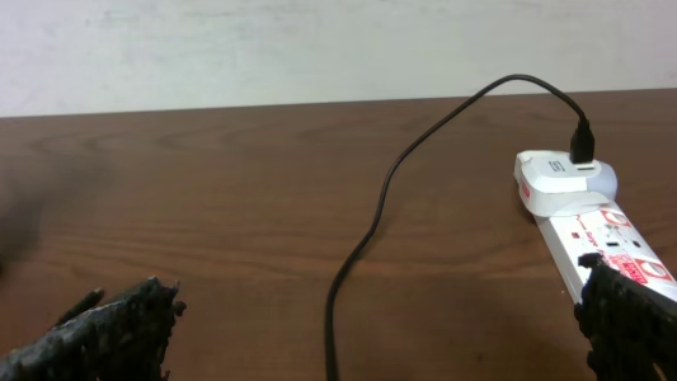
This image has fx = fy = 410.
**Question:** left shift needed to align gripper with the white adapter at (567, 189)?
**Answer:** No.

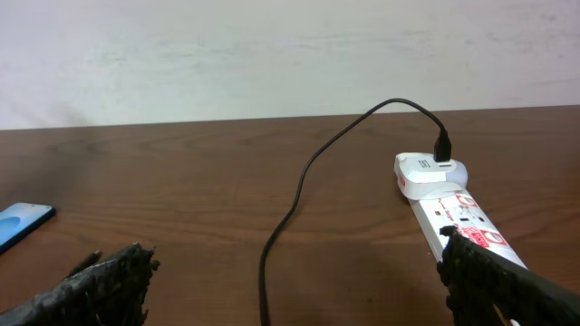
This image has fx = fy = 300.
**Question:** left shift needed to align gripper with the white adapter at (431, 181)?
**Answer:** No.

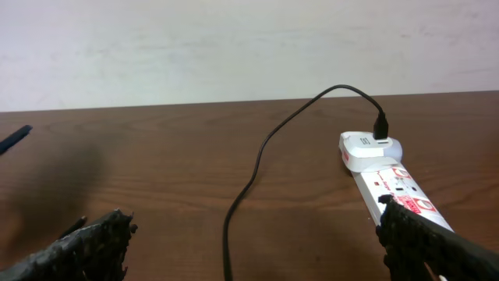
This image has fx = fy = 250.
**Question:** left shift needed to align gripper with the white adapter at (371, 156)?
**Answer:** No.

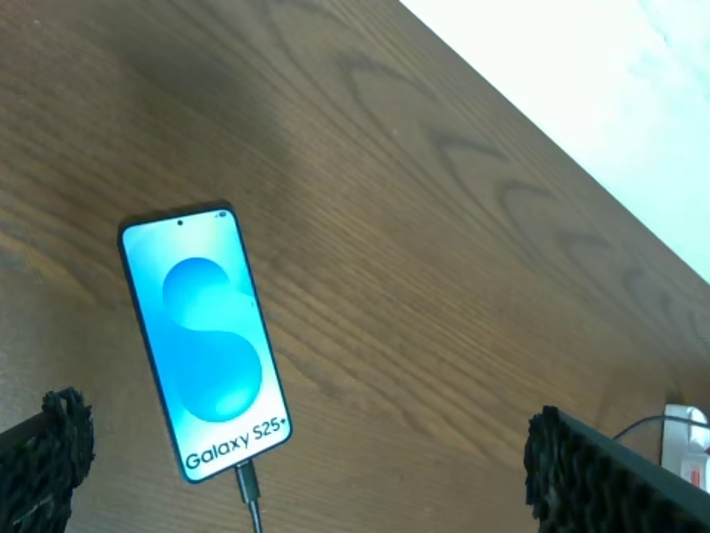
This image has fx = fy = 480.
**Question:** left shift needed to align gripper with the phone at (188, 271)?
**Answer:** Yes.

